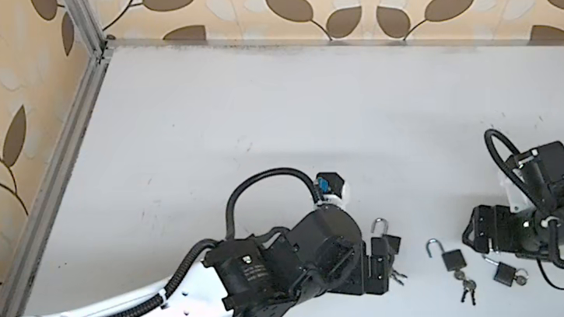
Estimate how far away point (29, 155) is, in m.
1.030
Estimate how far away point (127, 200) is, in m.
0.999
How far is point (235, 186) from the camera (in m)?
0.742
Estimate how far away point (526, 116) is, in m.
1.098
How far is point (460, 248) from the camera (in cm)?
92.7
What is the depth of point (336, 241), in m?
0.592
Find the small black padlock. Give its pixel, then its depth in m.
(453, 259), 0.916 m
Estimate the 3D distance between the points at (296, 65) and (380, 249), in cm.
59.6
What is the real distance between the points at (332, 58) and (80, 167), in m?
0.540
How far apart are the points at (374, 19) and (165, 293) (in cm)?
83.3
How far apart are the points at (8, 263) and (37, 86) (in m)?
0.314
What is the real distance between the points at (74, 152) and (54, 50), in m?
0.212
